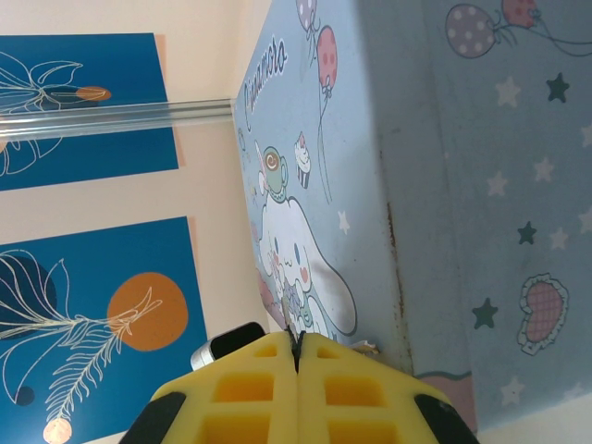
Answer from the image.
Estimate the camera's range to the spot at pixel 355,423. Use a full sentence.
In this image, the depth of the spot at pixel 355,423 is roughly 0.06 metres.
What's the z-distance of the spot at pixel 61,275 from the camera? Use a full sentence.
The estimated depth of the spot at pixel 61,275 from the camera is 0.73 metres.
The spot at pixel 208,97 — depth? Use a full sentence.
The spot at pixel 208,97 appears at a camera distance of 0.79 metres.
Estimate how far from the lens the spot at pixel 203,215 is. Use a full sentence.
In camera coordinates, the spot at pixel 203,215 has a depth of 0.80 metres.
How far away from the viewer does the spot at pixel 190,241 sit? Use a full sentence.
The photo places the spot at pixel 190,241 at a depth of 0.79 metres.
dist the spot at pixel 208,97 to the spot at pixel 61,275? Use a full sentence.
The distance from the spot at pixel 208,97 to the spot at pixel 61,275 is 0.48 metres.
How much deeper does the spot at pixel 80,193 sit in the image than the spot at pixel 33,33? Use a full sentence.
Measured from the camera, the spot at pixel 80,193 sits behind the spot at pixel 33,33 by 0.25 metres.
